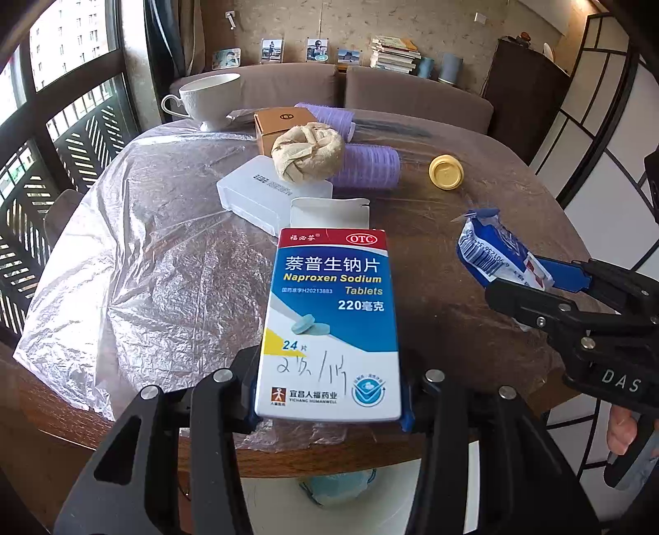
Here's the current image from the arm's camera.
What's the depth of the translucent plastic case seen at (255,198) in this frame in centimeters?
approx. 16.3 cm
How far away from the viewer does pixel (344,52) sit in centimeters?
approx. 103.5 cm
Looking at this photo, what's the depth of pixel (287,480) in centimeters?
approx. 9.2 cm
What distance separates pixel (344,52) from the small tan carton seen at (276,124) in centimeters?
approx. 139.1 cm
